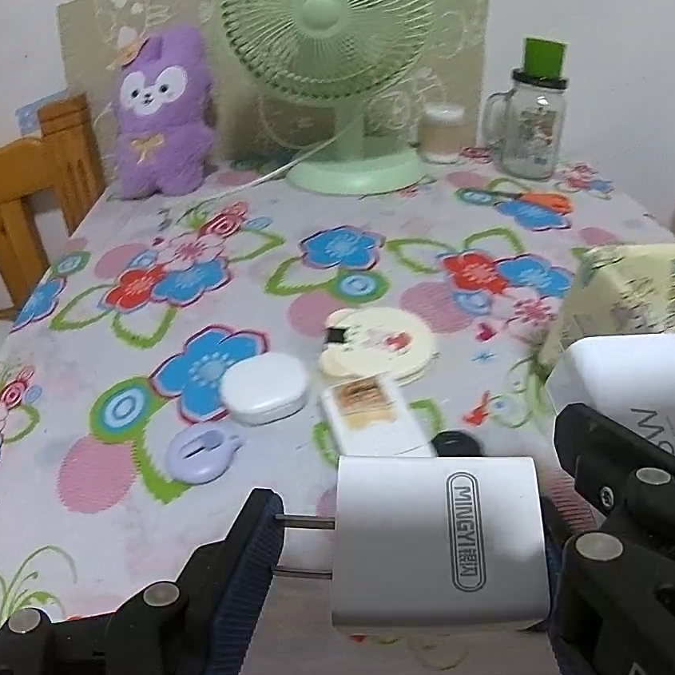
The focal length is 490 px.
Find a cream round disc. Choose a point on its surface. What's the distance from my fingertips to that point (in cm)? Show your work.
Where the fingertips would meet: at (397, 500), depth ≈ 13.1 cm
Cream round disc: at (381, 341), depth ≈ 32.9 cm
Forward = object depth - fingertip depth = 32.9 - 13.1 = 19.8 cm
Right of the fingertips ≈ -1.1 cm
Down from the fingertips ≈ -5.6 cm
Total distance = sqrt(forward^2 + right^2 + down^2) = sqrt(19.8^2 + (-1.1)^2 + (-5.6)^2) = 20.6 cm
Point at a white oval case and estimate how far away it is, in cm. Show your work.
Location: (264, 391)
Edges: (222, 403), (309, 373)
Span in the image = sqrt((309 - 222)^2 + (403 - 373)^2) = 92 px
Physical span ≈ 5.5 cm
Depth = focal length * physical span / span in the image = 490 * 5.5 / 92 = 29.3 cm
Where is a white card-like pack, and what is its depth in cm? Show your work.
Location: (368, 414)
Edges: (330, 427), (411, 414)
Span in the image = sqrt((411 - 330)^2 + (427 - 414)^2) = 82 px
Physical span ≈ 4.4 cm
Depth = focal length * physical span / span in the image = 490 * 4.4 / 82 = 26.3 cm
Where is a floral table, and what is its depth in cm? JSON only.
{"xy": [136, 518], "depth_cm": 23.1}
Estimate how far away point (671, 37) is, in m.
0.576
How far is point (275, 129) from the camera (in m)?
0.612
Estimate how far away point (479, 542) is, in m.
0.097
